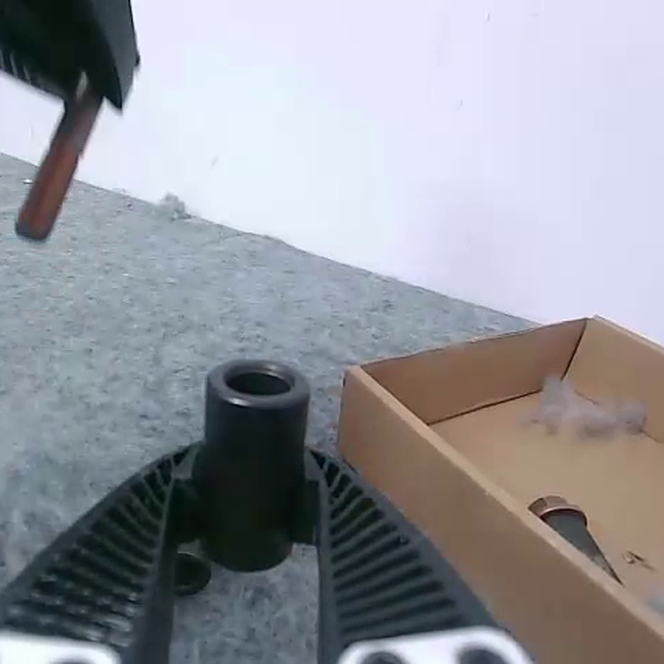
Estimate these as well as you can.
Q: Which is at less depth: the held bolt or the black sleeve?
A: black sleeve
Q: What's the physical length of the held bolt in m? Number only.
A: 0.044
